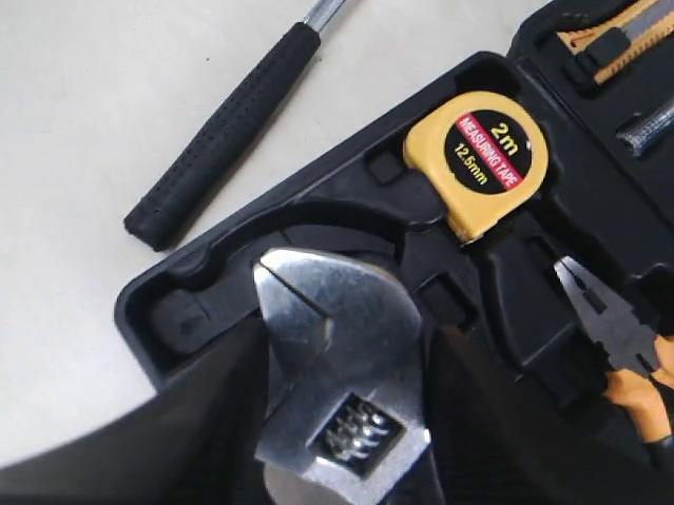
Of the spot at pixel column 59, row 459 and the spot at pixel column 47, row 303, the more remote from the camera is the spot at pixel column 47, row 303.
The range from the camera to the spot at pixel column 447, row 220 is 245 mm.
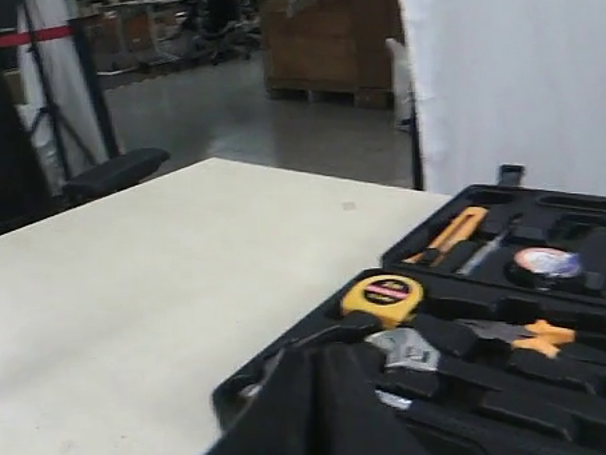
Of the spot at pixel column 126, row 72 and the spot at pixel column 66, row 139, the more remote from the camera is the spot at pixel column 126, row 72.
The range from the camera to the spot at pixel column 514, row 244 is 639 mm.
